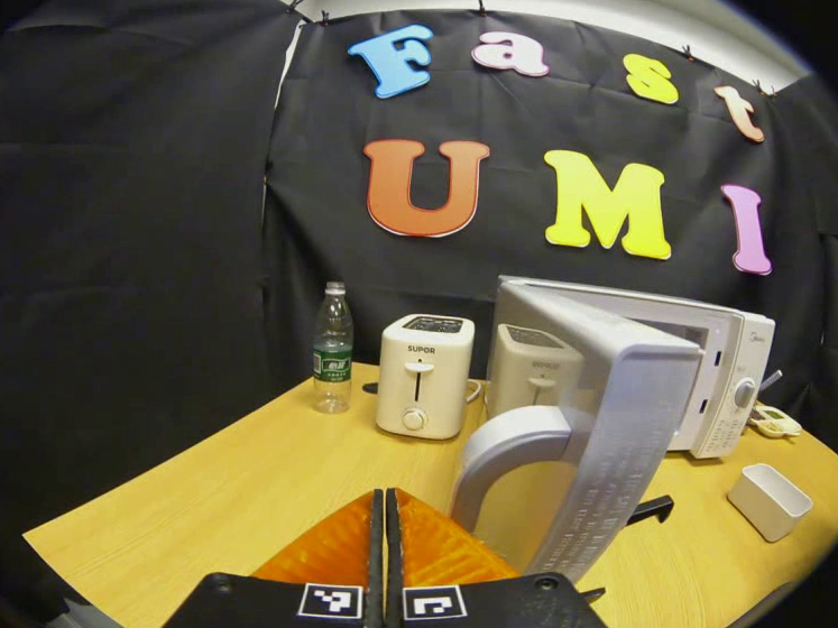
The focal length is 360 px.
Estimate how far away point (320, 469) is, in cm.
38.6
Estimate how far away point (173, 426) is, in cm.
70.3
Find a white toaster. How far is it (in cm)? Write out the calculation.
Position in the image: (425, 354)
Edge pixels: (379, 371), (467, 380)
Size in the image = sqrt((467 - 379)**2 + (380 - 371)**2) = 88 px
True size ~ 11.6 cm
Distance from the camera = focal length * true size / size in the image = 360 * 11.6 / 88 = 47.5 cm
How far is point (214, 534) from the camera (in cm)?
24.6
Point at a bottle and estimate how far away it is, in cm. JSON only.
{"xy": [335, 323], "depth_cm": 52.2}
